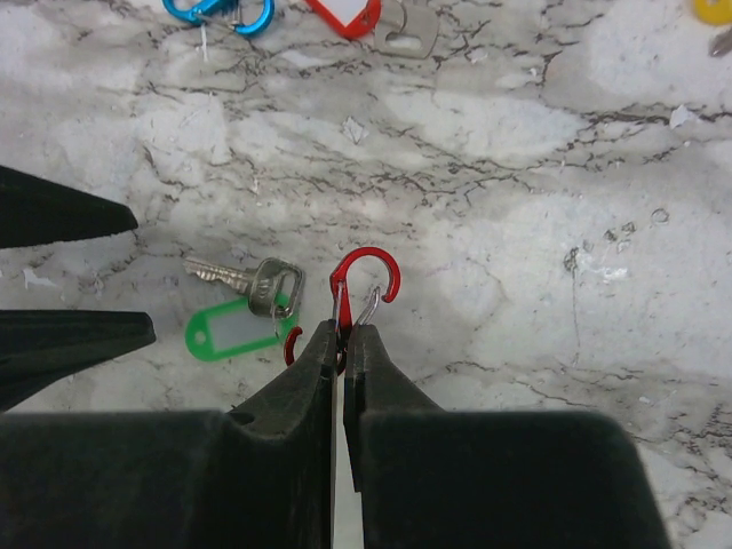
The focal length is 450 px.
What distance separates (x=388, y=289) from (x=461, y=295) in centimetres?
2.9

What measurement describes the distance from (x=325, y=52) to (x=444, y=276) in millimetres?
103

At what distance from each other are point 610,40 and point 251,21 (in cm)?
14.3

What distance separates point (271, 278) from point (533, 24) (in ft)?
0.469

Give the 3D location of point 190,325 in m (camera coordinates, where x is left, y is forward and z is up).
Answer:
(0.076, 0.191, -0.021)

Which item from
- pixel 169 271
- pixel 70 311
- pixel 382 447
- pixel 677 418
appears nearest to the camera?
pixel 382 447

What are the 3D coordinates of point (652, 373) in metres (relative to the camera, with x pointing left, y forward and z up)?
(-0.106, 0.166, -0.036)

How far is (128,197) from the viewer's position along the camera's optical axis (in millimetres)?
195

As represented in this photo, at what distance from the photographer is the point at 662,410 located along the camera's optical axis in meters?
0.166

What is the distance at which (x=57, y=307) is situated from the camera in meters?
0.200

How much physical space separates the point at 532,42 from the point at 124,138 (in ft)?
0.572

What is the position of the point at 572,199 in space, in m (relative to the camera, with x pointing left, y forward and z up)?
(-0.078, 0.170, 0.029)

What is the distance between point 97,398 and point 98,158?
0.106 meters

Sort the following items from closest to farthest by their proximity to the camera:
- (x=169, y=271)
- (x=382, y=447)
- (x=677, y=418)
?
(x=382, y=447) → (x=677, y=418) → (x=169, y=271)

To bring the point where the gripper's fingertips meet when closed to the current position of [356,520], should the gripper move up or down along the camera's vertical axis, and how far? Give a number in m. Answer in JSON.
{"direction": "down", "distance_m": 0.019}

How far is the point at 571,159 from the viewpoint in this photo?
0.558ft

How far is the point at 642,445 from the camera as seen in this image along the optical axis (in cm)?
16.7

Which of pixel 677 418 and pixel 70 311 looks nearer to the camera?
pixel 70 311

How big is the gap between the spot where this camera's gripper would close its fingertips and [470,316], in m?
0.054

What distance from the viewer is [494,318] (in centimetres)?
17.4

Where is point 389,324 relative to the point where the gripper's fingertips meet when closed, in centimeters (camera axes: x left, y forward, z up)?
(-1.5, 3.0, -0.1)

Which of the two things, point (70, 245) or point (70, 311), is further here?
point (70, 245)

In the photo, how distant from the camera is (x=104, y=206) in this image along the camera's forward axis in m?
0.134

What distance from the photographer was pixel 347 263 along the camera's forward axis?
150mm

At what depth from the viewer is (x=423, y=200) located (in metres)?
0.178

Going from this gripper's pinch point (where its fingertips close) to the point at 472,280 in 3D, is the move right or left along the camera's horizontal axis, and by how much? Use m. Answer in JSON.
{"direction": "right", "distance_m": 0.048}
